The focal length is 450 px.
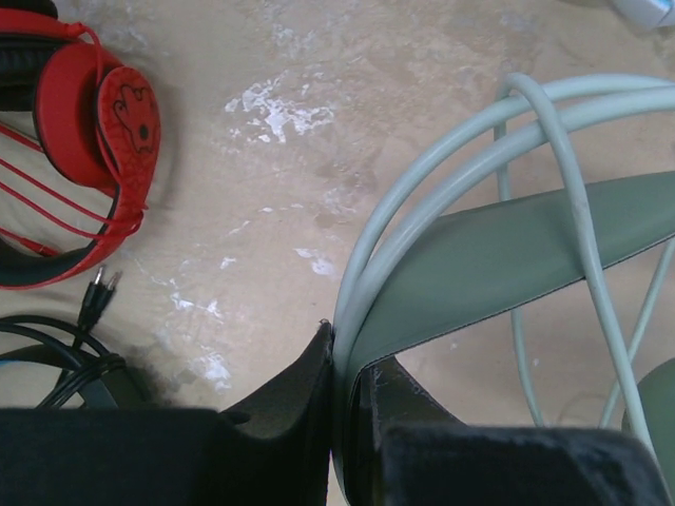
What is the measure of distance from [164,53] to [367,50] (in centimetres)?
14.6

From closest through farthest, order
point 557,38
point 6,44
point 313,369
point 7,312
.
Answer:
1. point 313,369
2. point 6,44
3. point 557,38
4. point 7,312

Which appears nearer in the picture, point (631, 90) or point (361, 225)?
point (631, 90)

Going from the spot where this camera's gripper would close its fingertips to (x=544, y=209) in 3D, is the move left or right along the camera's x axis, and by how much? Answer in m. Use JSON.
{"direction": "right", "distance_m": 0.049}

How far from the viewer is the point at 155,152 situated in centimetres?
31.9

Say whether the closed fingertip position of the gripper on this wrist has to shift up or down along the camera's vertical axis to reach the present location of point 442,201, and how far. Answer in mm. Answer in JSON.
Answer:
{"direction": "up", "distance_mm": 38}

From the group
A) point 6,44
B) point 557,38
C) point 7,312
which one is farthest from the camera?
point 7,312

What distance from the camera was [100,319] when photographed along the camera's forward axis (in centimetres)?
37.0

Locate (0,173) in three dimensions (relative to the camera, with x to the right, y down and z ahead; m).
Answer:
(-0.245, -0.058, 0.355)

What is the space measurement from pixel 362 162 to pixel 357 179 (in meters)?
0.013

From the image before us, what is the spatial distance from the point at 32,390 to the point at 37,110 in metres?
0.235

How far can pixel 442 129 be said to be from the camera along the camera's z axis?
336 mm

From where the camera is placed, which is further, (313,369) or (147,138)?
(147,138)

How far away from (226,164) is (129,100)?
80 mm

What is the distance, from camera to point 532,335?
359mm

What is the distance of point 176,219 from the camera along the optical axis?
1.165ft

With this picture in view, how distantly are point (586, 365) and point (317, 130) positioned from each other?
0.292 metres

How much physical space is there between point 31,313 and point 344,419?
354mm

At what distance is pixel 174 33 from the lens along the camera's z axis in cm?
33.4

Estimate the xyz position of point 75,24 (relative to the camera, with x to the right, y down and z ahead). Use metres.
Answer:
(-0.155, -0.136, 0.284)

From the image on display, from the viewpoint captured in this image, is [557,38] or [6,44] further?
[557,38]

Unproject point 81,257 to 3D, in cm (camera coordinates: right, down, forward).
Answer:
(-16.7, 0.3, 31.4)

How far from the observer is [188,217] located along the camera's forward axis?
1.164 feet

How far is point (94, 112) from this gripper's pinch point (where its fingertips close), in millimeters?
219

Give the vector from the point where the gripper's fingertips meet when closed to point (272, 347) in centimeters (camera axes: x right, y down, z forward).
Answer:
(-5.8, 4.9, 22.1)

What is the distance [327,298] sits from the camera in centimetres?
36.1

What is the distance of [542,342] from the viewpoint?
36.0 centimetres
